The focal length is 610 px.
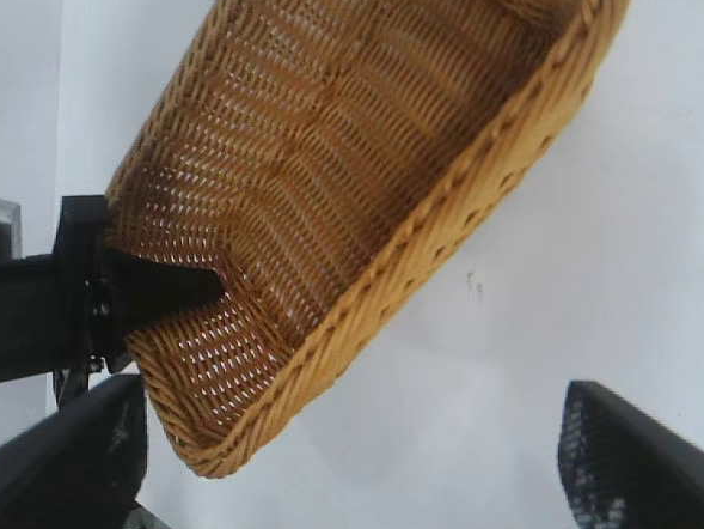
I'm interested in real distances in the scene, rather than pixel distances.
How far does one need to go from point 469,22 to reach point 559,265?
0.137 m

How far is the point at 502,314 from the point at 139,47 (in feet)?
1.436

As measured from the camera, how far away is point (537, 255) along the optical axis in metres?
0.300

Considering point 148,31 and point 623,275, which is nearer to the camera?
point 623,275

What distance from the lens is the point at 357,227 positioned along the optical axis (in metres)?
0.367

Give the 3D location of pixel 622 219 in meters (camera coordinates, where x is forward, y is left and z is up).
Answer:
(0.274, -0.120, 0.020)

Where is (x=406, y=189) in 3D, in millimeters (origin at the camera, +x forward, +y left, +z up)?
(344, -31, 42)

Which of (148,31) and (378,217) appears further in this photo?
(148,31)

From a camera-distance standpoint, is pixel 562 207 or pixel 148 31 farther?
pixel 148 31

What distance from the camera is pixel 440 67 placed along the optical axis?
33.3 cm

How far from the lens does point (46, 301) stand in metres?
0.303

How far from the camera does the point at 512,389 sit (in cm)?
30.7

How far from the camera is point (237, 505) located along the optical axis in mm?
461

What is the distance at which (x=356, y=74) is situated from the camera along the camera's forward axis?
37.1 centimetres

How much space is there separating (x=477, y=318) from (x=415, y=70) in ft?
0.469

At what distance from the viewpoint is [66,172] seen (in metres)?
0.670

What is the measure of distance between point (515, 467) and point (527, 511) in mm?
21
